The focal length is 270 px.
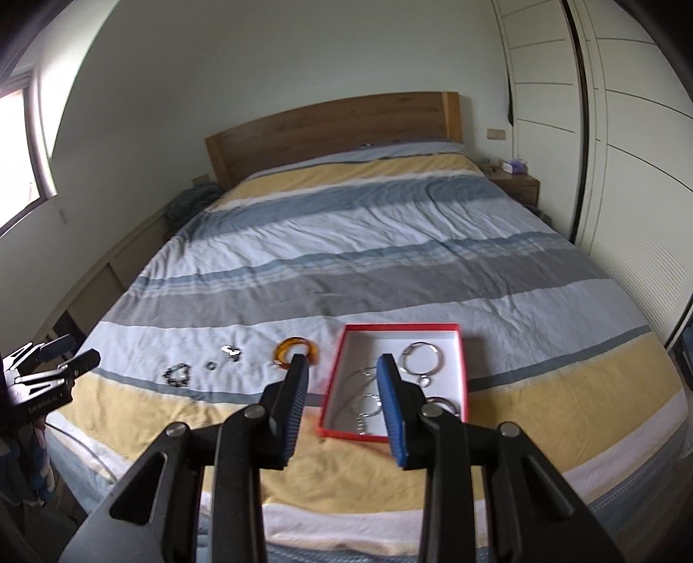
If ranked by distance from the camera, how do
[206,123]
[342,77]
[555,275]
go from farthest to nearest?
[206,123]
[342,77]
[555,275]

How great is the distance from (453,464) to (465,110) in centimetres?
212.9

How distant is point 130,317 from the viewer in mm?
681

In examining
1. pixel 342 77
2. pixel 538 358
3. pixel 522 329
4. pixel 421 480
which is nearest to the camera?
pixel 421 480

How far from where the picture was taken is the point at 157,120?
145.2 centimetres

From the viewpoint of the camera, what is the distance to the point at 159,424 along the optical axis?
0.383 metres

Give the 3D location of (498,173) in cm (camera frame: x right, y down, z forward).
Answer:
(109.6, -83.7, 150.8)

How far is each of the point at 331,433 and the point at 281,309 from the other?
1.086 ft

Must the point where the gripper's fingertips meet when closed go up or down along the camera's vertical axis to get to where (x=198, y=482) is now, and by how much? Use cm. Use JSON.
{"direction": "down", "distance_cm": 1.7}

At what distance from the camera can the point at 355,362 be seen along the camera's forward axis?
459 millimetres

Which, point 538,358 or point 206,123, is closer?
point 538,358

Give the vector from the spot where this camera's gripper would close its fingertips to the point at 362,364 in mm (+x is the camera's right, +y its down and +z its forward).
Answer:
(32, 89, 323)

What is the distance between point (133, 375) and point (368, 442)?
0.573 meters

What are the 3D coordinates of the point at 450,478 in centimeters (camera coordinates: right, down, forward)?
(2.7, 4.7, 5.1)

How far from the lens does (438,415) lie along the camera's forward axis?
0.077 meters

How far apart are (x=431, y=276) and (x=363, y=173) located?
978 mm

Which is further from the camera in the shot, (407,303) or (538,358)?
(407,303)

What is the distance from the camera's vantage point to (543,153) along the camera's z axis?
1222mm

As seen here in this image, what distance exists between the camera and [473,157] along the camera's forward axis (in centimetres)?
166.9

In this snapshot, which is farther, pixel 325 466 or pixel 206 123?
pixel 206 123

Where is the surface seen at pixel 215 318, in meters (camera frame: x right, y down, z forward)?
(-0.328, 0.070, 0.624)

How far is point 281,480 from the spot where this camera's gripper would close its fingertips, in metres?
0.302

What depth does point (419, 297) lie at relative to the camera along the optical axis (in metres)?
0.552

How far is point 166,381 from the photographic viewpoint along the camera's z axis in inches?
18.52

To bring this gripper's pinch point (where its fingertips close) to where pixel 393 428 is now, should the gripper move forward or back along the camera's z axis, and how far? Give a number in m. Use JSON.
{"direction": "back", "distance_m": 0.051}

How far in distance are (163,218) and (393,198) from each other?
1.783 m

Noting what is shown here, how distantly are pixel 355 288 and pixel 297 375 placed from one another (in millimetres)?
519
